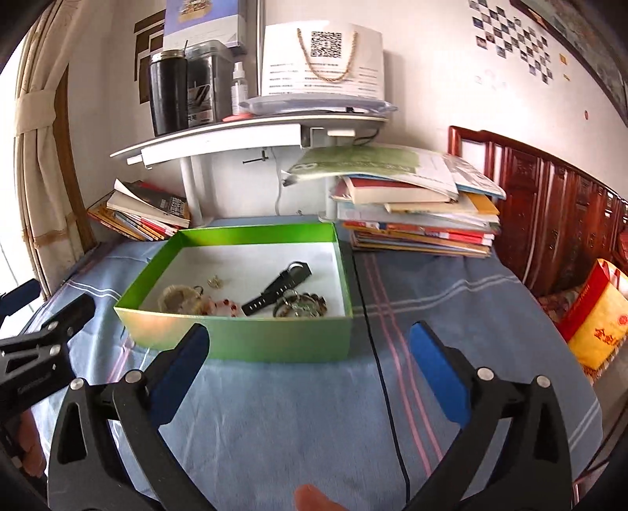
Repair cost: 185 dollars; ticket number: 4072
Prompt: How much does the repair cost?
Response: 185 dollars

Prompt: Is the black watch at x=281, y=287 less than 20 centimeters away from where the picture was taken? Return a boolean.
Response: false

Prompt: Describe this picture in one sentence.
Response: Black gripper jaws with blue pads reach toward an open box holding watches and small accessories on a cloth-covered table, with stacks of books and a raised white shelf behind it.

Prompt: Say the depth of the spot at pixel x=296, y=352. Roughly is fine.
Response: 24 centimeters

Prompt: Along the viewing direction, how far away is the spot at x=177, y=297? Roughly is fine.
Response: 30 centimeters

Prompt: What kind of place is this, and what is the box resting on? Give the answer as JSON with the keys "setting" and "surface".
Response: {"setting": "a room in a home", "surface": "a table covered with a blue striped cloth"}

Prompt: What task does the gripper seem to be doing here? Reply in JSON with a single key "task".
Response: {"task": "handling or sorting watches and small accessories in an open box"}

